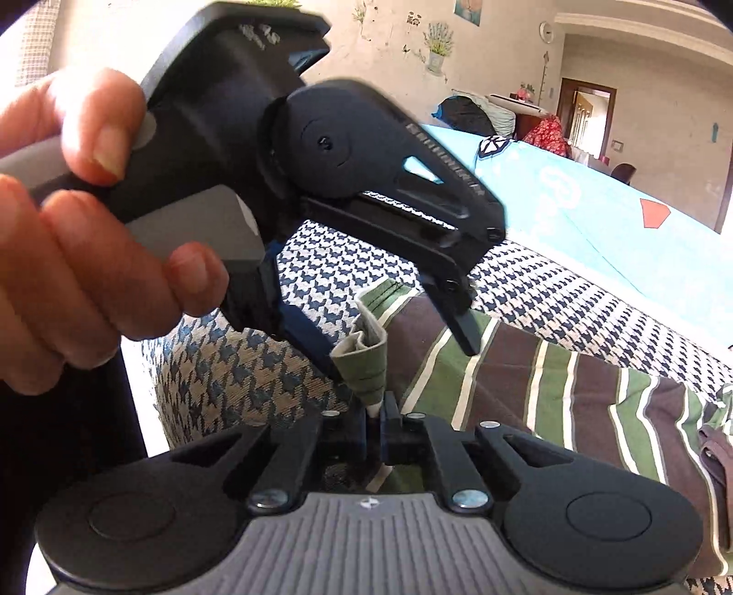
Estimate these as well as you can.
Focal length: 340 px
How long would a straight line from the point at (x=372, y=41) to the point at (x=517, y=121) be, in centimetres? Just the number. 104.1
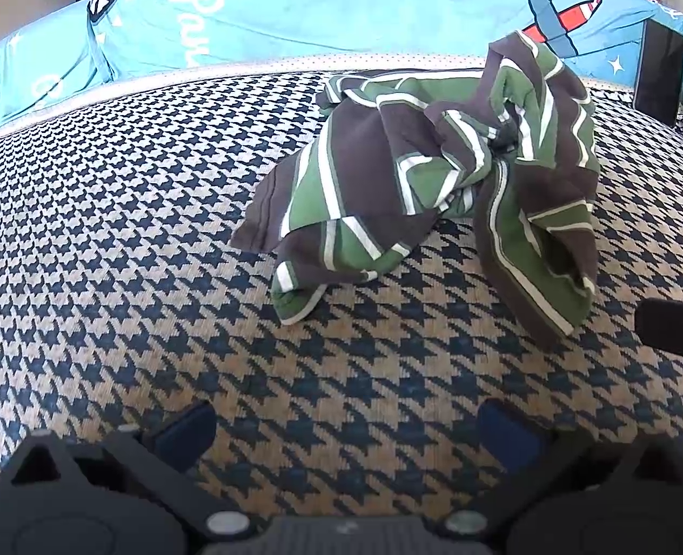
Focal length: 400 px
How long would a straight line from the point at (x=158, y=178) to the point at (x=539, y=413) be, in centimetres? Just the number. 35.2
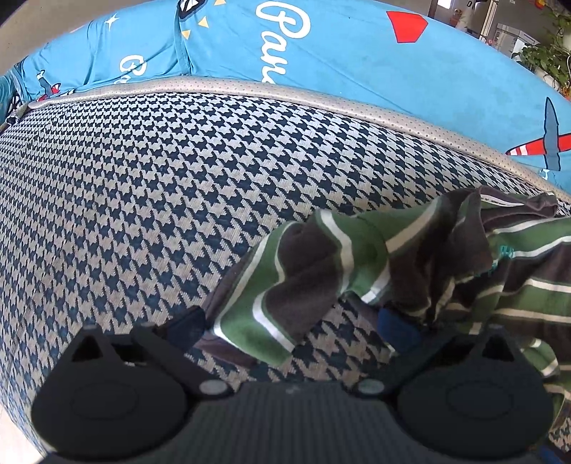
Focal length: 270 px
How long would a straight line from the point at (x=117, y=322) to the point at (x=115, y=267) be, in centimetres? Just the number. 5.2
